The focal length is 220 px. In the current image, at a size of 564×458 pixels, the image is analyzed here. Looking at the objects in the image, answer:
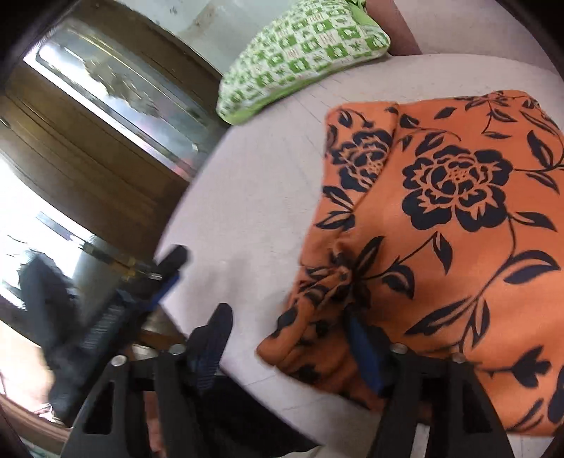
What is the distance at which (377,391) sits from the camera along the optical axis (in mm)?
58

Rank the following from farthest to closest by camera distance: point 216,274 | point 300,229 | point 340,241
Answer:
point 216,274 → point 300,229 → point 340,241

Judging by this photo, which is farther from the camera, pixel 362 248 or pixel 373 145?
pixel 373 145

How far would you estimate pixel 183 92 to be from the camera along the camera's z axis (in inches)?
30.62

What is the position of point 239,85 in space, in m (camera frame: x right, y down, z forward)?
(-0.125, -0.442, 0.457)

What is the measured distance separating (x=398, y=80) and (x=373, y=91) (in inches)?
2.46

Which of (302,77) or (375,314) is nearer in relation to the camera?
(375,314)

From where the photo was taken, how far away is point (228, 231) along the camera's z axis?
330 millimetres

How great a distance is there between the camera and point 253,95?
0.472 m

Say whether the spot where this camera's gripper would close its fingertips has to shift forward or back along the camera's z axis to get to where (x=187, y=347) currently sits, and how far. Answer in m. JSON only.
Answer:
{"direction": "back", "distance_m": 0.058}

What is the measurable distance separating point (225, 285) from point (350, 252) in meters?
0.194

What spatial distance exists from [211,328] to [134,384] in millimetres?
43

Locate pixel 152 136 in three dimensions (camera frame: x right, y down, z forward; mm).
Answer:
(-594, -501, 744)

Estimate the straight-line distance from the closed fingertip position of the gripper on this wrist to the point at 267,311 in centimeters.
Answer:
9.3

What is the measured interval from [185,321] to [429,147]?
1.243ft

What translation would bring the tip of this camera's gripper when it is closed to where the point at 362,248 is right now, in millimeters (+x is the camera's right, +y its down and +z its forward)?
(48, -36, 1)

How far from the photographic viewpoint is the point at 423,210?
11.3 cm

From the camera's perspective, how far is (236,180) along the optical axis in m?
0.407

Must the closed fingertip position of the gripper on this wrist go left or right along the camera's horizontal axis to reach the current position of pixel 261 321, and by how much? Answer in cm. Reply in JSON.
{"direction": "left", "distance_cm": 2.6}

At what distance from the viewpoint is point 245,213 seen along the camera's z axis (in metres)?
0.325

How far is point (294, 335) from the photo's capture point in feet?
0.369

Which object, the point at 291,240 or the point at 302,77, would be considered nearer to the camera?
the point at 291,240

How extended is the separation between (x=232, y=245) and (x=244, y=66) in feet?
1.699

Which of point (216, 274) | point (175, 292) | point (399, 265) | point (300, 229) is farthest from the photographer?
point (175, 292)

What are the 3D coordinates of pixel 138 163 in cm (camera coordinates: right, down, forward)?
(-63.6, -36.6, 73.0)

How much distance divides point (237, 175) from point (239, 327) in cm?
30.8

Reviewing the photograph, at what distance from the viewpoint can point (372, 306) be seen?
0.117 metres
